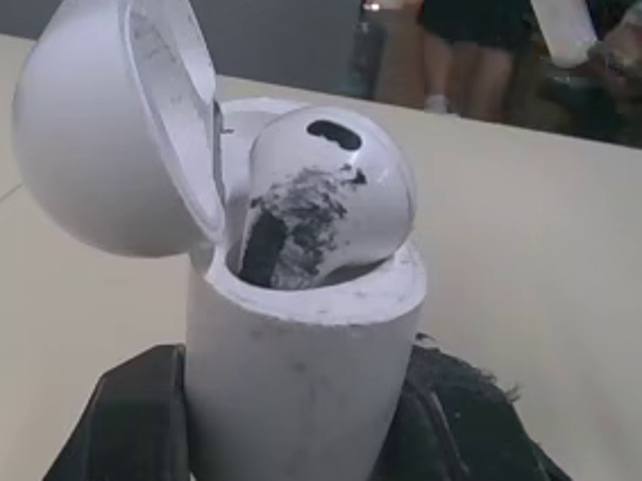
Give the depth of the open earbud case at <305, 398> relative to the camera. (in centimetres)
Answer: 7.2 centimetres, roughly.
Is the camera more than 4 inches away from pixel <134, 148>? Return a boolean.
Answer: False
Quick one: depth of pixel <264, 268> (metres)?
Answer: Roughly 0.071 metres from the viewpoint.
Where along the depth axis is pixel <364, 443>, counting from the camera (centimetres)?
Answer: Approximately 7.7 centimetres.
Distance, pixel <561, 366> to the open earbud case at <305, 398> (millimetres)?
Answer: Roughly 283 millimetres in a straight line.
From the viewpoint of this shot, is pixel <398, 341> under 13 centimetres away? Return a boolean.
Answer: True
